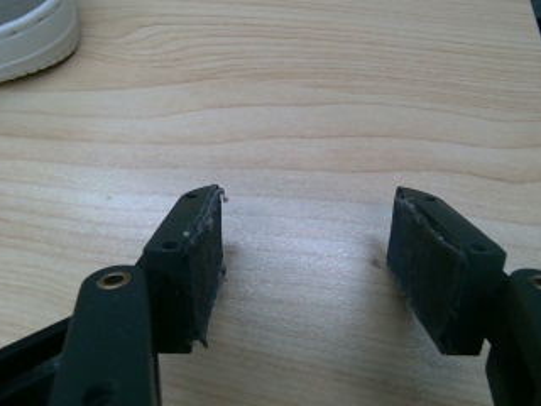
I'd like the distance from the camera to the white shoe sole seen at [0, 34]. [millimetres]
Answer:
Depth: 128mm.
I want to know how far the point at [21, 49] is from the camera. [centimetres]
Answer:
Maybe 13.5cm.
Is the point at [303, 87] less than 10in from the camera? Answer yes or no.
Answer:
yes
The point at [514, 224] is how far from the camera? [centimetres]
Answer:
Looks like 11.5cm.
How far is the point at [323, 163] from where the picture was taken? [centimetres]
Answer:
Close to 12.7cm.
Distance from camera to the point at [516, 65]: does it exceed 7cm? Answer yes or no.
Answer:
yes
